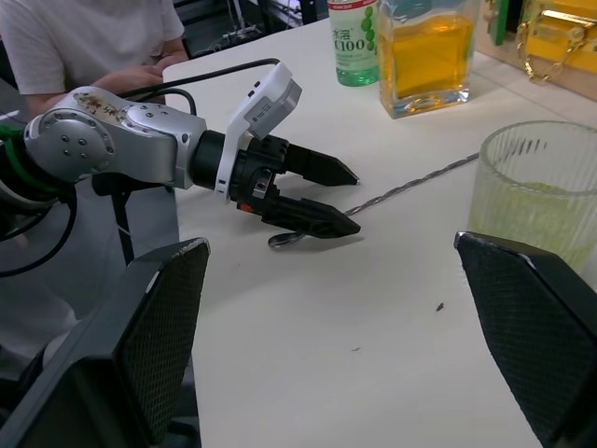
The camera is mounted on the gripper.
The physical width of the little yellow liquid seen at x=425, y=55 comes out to 9.3 centimeters.
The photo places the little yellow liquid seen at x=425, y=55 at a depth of 37.1 centimeters.
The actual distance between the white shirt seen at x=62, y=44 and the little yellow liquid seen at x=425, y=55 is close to 89.1 centimeters.
